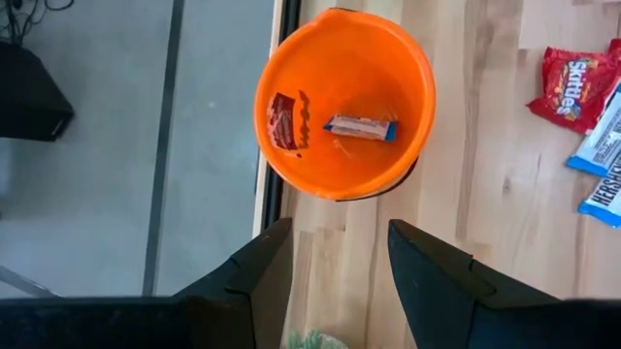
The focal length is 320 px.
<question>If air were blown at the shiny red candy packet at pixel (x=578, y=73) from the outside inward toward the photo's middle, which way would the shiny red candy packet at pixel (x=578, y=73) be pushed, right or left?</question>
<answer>Left.</answer>
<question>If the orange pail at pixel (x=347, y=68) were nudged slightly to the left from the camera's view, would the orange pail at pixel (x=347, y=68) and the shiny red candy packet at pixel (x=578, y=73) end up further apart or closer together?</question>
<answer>Further apart.</answer>
